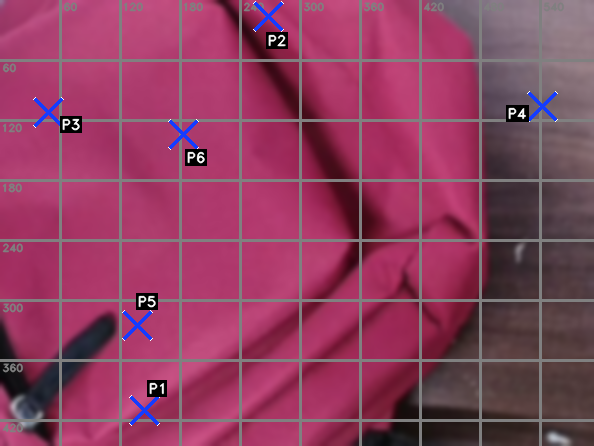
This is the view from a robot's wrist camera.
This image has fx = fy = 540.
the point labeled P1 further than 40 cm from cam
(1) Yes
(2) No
2
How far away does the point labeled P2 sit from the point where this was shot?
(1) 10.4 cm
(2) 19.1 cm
2
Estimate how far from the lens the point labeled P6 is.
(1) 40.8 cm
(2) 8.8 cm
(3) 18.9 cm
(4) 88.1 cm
3
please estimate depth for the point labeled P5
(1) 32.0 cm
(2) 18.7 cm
2
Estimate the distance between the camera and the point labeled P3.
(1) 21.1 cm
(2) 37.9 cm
1
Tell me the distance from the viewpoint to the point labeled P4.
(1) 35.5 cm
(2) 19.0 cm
2
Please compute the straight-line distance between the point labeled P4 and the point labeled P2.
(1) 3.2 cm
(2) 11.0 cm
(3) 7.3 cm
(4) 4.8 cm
2
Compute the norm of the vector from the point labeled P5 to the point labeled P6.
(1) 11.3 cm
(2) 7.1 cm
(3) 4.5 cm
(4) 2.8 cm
2
